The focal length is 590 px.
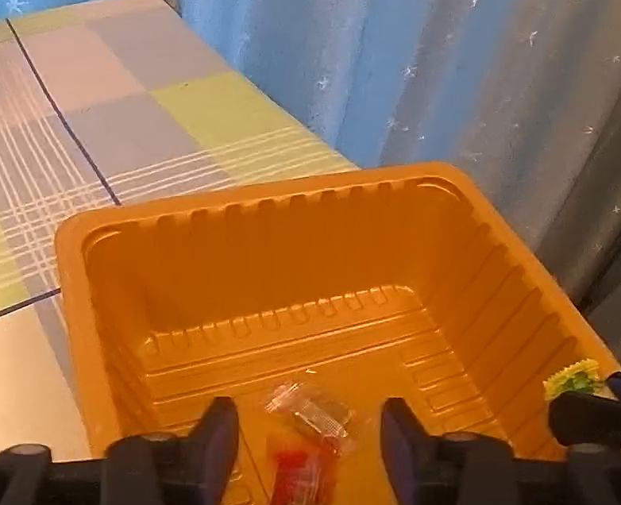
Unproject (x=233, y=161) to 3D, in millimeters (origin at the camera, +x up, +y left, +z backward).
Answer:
(63, 53, -404)

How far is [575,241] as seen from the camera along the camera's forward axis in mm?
1274

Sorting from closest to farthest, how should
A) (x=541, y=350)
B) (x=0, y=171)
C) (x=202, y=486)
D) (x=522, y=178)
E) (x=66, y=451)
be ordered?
(x=202, y=486), (x=66, y=451), (x=541, y=350), (x=0, y=171), (x=522, y=178)

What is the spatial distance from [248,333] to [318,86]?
0.578m

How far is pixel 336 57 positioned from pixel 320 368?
0.580 meters

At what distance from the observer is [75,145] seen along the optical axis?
1.286 feet

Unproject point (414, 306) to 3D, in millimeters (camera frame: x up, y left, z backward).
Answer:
(-31, -59, -333)

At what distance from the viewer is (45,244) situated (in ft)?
1.060

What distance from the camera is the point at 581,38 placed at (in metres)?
0.858

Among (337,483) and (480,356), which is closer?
(337,483)

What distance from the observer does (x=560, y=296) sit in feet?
0.864

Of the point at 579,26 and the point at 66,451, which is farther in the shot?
the point at 579,26

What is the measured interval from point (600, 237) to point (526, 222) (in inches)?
9.92

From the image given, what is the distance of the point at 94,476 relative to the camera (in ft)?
0.289

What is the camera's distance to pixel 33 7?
0.644m

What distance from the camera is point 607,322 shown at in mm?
1167

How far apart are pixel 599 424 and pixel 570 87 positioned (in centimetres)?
88.6

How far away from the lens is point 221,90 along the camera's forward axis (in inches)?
18.64

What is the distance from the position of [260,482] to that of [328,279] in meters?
0.118

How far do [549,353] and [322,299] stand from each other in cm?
12.6

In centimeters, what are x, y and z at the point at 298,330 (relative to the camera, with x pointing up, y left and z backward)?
(-4.1, 0.6, -30.8)

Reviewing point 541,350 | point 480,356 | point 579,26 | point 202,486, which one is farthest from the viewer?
point 579,26

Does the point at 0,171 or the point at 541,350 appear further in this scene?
the point at 0,171
